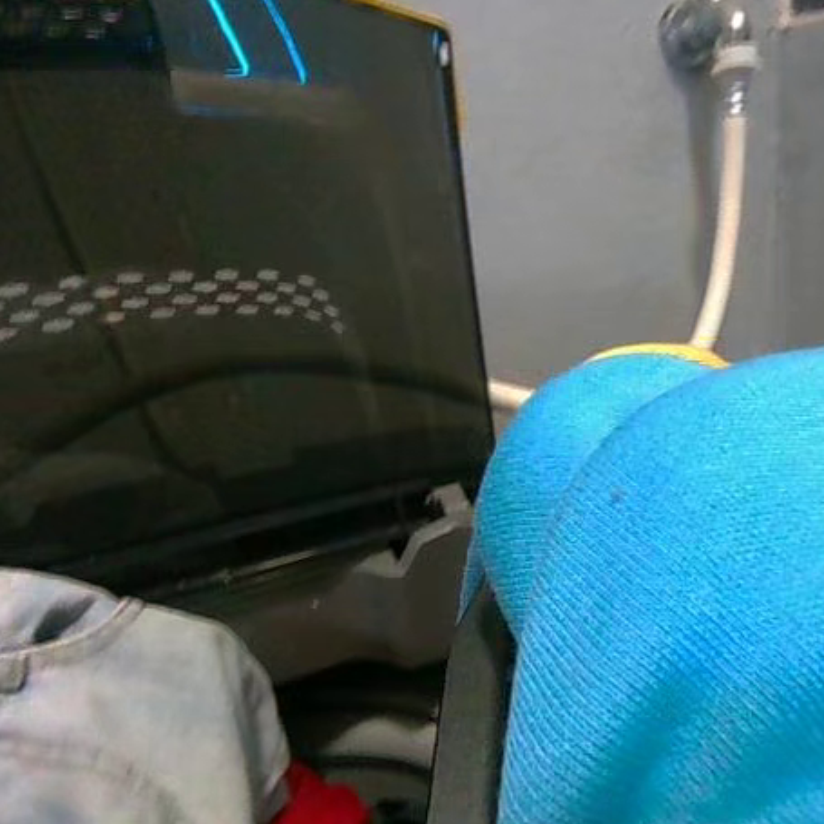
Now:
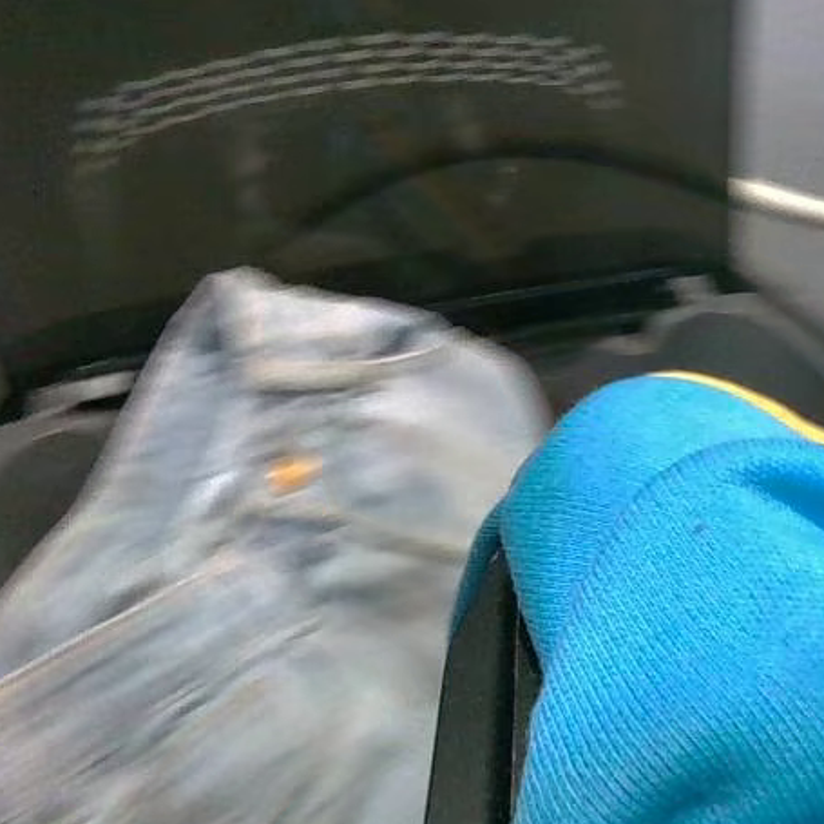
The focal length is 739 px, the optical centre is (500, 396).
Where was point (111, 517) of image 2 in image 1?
out of view
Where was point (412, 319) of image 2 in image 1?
[83, 593]
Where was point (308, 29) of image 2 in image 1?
out of view
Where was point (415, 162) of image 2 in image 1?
[135, 394]
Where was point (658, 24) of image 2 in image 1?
[380, 250]
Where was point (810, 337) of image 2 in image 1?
hidden
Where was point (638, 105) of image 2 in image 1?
[371, 324]
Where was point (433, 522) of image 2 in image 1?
out of view
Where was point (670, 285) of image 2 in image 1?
[428, 493]
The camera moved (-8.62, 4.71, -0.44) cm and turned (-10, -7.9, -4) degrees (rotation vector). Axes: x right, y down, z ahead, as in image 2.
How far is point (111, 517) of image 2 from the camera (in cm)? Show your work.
In image 1: out of view, so can't triangulate
Depth by eye ≈ 33.5 cm
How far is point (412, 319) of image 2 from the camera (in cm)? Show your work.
In image 1: (83, 593)
Lens distortion: small
Without the rotation = (83, 593) rotated by (10, 7.9, 4) degrees = (210, 428)
Disparity in x = 210 − 412 = -202 px
Pixels from centre = 210 − 500 = -290 px
Depth = (focal length × move right − pixels from centre × move ahead) ÷ disparity = (739 × (-8.62) − (-290) × (-0.44)) ÷ (-202) = (-6370.18 − 127.6) ÷ (-202) = -6497.78 ÷ (-202) = 32.2 cm
